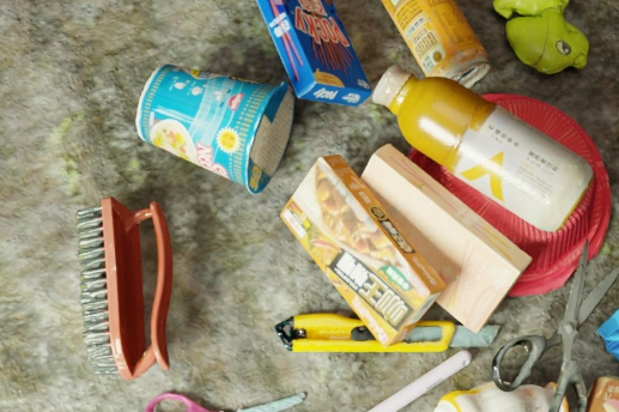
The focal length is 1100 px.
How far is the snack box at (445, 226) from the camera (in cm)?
92.3
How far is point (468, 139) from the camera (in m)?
0.861
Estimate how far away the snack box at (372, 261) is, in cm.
91.1
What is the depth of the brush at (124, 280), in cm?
89.2
